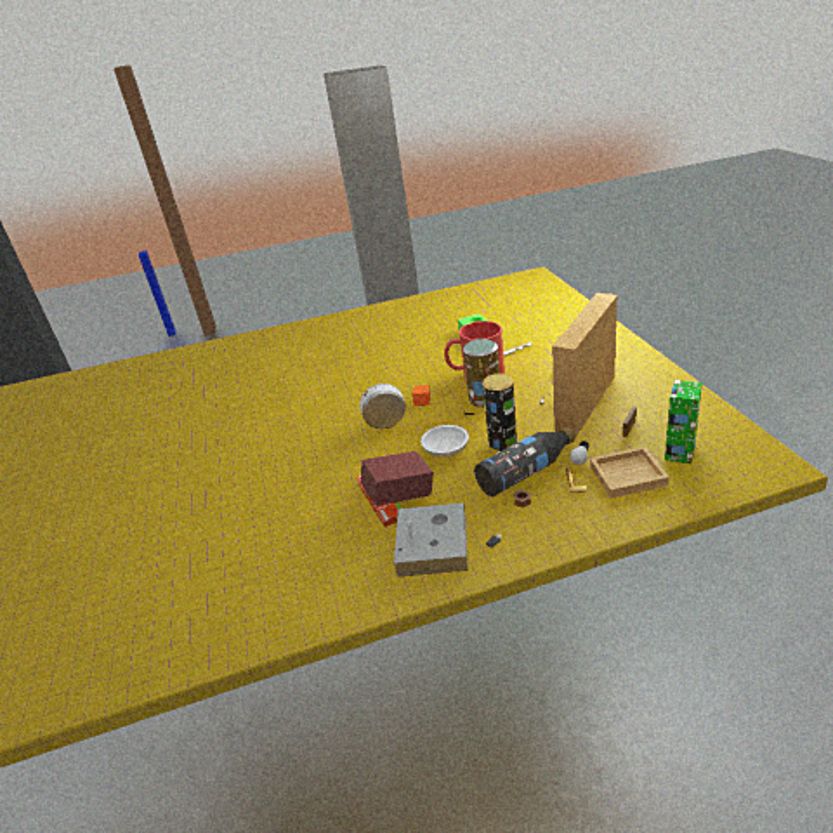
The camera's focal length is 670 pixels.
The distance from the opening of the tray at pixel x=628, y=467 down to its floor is 12 mm.
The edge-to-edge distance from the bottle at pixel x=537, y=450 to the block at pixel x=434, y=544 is 58 mm.
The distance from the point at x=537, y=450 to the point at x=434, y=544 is 242 mm.
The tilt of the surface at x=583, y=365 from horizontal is 90 deg.
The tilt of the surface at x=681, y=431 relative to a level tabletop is 90 deg.
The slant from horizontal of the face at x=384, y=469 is 13 deg.
